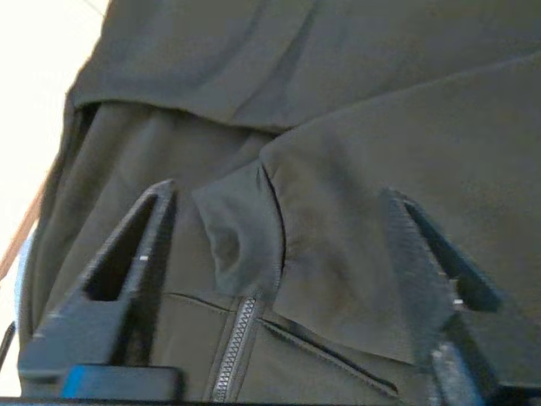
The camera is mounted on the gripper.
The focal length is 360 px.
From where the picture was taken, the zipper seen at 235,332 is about 23 cm away.
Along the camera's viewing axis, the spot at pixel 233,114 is 27 cm out.
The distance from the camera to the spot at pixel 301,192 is 24 cm.
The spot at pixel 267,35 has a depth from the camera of 28 cm.
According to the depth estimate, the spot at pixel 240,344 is 23 cm from the camera.
